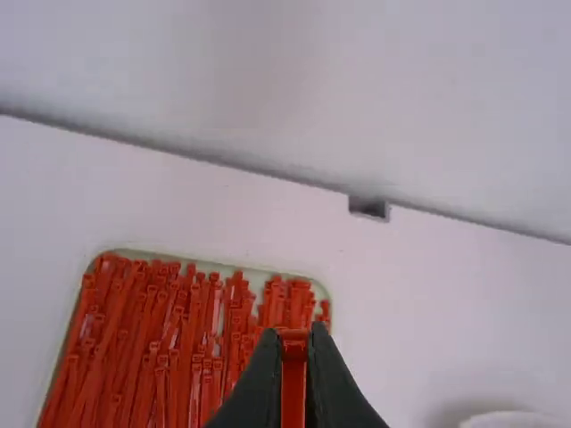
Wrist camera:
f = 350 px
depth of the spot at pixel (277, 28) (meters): 0.287
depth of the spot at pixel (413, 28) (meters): 0.280
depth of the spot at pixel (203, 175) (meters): 0.427
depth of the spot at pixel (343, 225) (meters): 0.468
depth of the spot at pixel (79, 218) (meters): 0.360
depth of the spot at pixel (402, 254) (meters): 0.481
